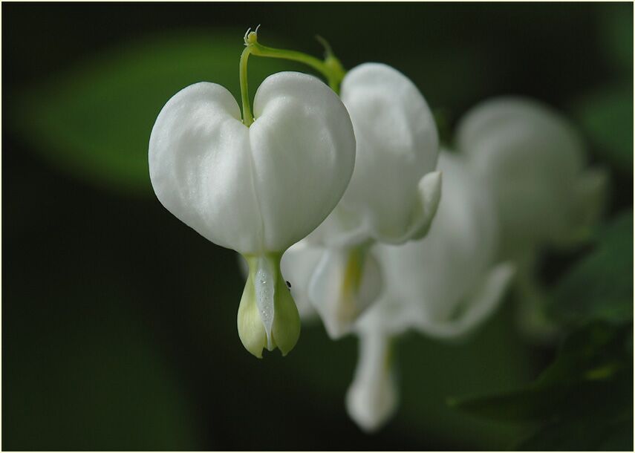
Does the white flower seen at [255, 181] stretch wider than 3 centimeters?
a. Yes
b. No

b

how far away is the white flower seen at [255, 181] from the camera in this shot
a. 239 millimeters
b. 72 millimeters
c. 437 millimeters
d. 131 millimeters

d

